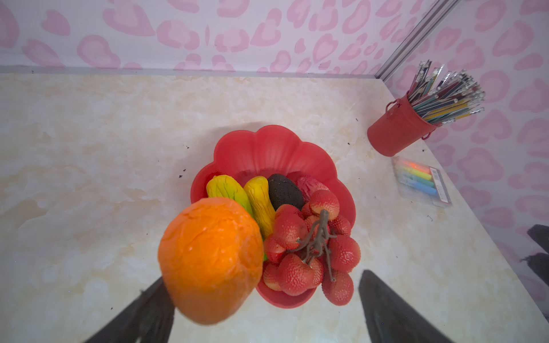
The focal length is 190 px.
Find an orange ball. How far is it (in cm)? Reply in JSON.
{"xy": [210, 249], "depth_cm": 7.6}
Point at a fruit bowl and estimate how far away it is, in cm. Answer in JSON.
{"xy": [267, 151], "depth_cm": 34.7}
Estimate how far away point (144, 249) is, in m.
0.25
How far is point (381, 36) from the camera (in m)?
0.54
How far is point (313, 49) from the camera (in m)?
0.50
